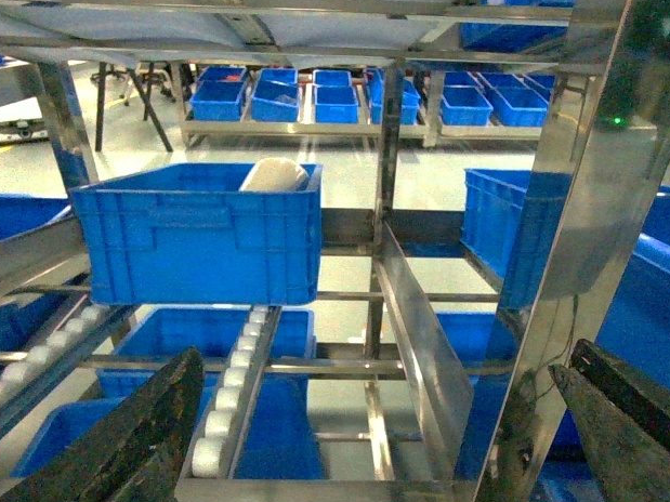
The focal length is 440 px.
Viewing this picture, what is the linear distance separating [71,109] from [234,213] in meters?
0.568

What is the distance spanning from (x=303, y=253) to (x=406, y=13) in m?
0.305

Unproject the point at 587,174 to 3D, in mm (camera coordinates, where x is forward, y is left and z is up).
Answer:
(161, -94, 28)

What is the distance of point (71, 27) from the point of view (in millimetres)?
517

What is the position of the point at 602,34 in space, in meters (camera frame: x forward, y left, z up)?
(0.148, -0.090, 0.073)

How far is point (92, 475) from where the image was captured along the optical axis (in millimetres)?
64

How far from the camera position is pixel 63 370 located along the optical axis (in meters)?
0.513

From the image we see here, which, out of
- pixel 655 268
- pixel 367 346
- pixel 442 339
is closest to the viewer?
pixel 655 268

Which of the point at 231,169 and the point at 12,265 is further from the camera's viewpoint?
the point at 231,169

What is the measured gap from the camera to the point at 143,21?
18.24 inches

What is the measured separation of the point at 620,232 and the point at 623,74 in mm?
60

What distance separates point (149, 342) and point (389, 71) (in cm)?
83.8

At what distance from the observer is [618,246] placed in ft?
0.566

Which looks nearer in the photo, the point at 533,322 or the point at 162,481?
the point at 162,481

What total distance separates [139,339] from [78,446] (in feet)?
3.571

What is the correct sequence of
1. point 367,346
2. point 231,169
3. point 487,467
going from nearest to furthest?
point 487,467, point 231,169, point 367,346

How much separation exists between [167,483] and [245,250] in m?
0.510

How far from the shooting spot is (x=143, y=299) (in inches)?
23.94

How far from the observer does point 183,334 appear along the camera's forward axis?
3.795 ft

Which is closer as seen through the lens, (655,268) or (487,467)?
(487,467)

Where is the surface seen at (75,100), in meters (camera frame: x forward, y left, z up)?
(0.899, 0.516, 0.301)

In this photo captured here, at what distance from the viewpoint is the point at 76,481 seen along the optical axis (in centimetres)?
6.3

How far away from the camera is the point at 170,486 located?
0.085 m
